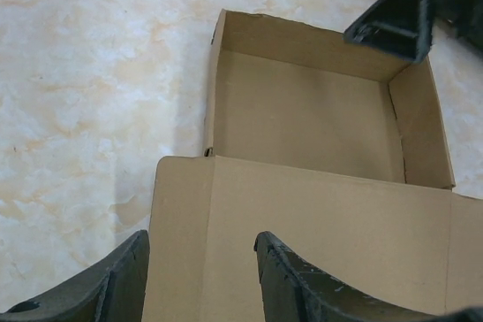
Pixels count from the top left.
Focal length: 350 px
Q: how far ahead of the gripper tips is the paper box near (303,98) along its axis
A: Roughly 29.8 cm
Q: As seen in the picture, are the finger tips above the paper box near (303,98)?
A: No
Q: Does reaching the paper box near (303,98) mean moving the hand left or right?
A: Right
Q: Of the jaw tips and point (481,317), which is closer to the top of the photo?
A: The jaw tips
